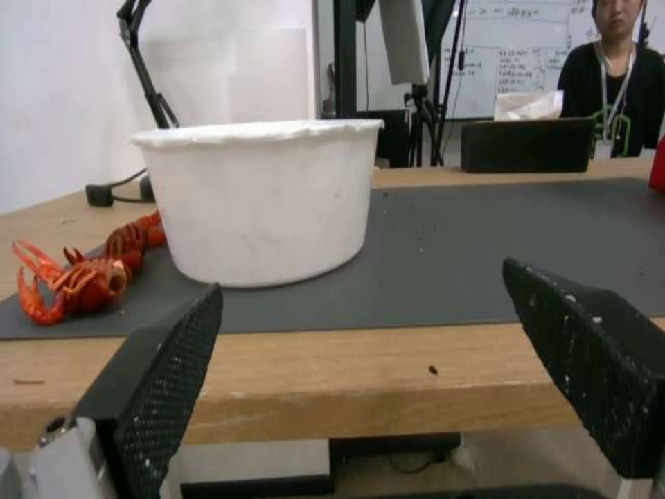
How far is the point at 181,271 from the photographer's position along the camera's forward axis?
11.18 inches

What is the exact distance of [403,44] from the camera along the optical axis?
135.5 cm

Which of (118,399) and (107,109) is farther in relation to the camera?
(107,109)

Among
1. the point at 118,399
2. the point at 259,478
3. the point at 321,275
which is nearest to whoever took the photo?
the point at 118,399

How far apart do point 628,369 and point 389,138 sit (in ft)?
8.66

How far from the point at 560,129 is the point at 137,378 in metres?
0.77

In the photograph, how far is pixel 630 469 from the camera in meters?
0.07

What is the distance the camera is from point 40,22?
715mm

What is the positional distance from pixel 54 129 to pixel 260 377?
2.893 feet

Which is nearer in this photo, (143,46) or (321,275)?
(321,275)

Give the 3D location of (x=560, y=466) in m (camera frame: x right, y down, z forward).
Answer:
(0.762, 0.529, 1.117)

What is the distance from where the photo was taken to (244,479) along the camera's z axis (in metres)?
1.06

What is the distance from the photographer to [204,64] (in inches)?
29.28

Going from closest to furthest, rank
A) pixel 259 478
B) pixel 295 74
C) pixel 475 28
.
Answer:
pixel 295 74
pixel 259 478
pixel 475 28

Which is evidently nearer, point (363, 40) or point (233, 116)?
point (233, 116)

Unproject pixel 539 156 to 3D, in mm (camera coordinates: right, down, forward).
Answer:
(408, -143, 658)

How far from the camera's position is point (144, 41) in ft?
2.40

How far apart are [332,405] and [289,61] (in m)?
0.64

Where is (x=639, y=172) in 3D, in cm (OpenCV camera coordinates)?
(58.0, -11.6, 63.3)

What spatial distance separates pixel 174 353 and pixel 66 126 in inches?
36.32

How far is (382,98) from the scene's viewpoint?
2.60 metres

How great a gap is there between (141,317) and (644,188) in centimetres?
67.5

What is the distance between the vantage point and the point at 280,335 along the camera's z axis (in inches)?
8.28
